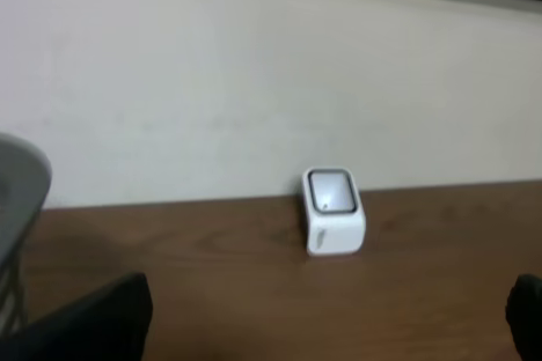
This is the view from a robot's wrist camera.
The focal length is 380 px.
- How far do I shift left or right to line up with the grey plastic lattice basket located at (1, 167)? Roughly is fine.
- left by 19 cm
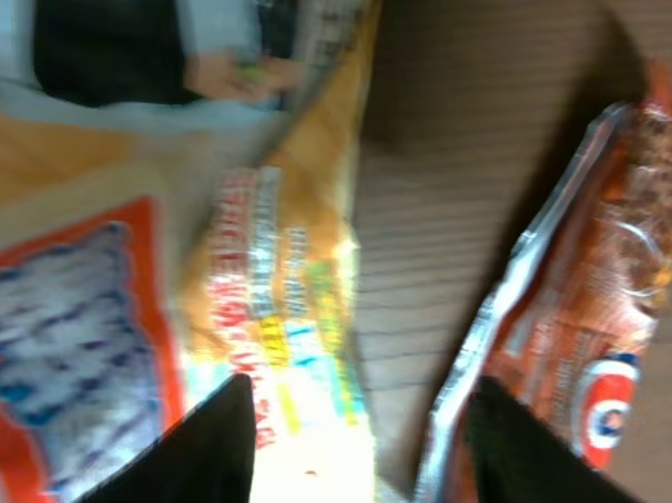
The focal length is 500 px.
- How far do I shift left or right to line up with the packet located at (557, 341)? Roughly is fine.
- right by 6 cm
